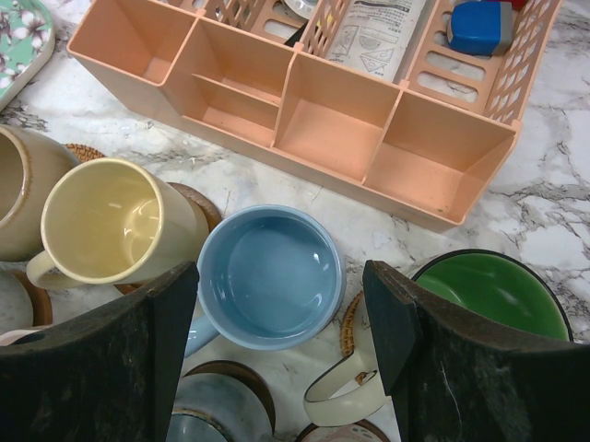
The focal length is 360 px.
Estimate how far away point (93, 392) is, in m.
0.071
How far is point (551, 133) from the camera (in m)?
0.330
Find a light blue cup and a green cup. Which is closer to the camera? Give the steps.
Light blue cup: pixel (273, 283), depth ≈ 30.5 cm
Green cup: pixel (490, 284), depth ≈ 23.4 cm
Compare the depths: 23.4 < 30.5
Closer: green cup
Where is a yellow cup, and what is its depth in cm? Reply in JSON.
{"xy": [117, 226], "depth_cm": 29.9}
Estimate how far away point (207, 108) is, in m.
0.335
